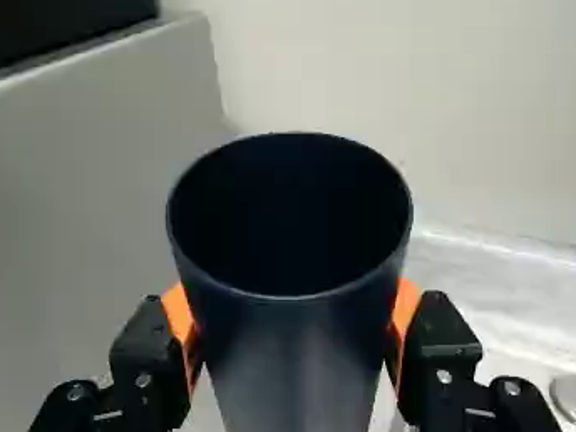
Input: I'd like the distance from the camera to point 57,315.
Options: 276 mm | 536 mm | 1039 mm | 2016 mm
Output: 276 mm
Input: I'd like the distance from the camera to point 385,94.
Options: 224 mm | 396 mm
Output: 396 mm
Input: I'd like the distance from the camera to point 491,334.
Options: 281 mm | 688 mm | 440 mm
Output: 440 mm
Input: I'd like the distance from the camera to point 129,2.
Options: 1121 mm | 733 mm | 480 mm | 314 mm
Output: 314 mm
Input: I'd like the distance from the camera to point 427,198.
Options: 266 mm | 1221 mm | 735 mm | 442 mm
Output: 442 mm
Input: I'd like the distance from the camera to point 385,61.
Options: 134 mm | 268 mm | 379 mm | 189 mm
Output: 379 mm
